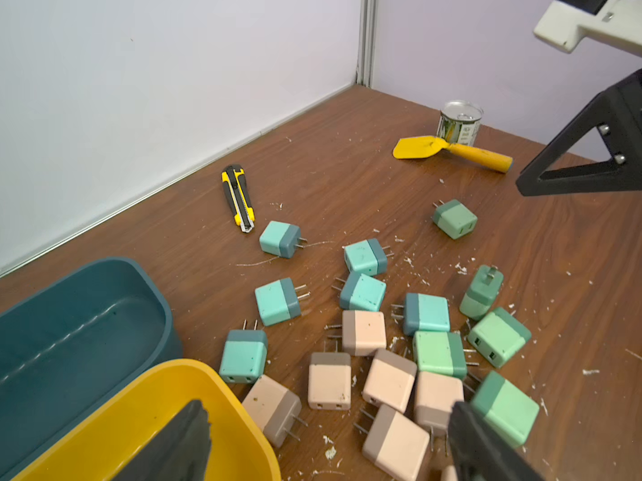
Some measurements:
need to line the fingers up with the teal plug at x=482, y=292, which way, left or right? Right.
can u tell if the yellow box at x=92, y=453 is left or right of gripper Left.
would 9 cm of forward travel leave the gripper short of the teal plug at x=482, y=292
(Y/N) Y.
What's the spacing between the jaw tips and the mint green cube-shaped plastic plug at x=500, y=403? No need to be exact. 25 cm.
Tell me how far into the scene the yellow box at x=92, y=453 sits, measured from the camera. No need to be exact. 25 cm.
To aim the TCP right at the yellow box at x=92, y=453, is that up or down in the image? Down.
